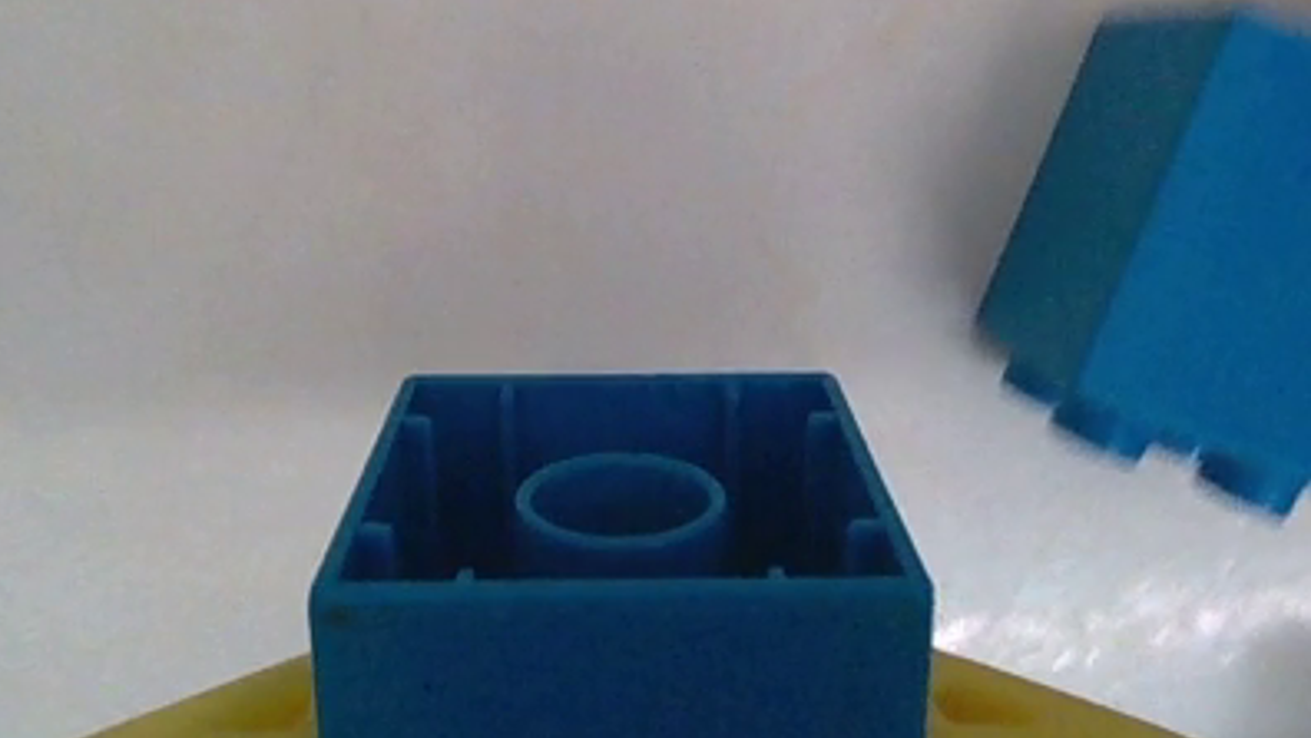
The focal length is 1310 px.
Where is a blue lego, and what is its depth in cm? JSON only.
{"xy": [620, 613], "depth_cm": 6.4}
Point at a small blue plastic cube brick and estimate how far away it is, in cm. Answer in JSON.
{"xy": [1259, 220], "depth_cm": 11.7}
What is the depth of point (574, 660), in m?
0.064
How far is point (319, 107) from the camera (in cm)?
14.6
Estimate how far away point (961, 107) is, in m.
0.147
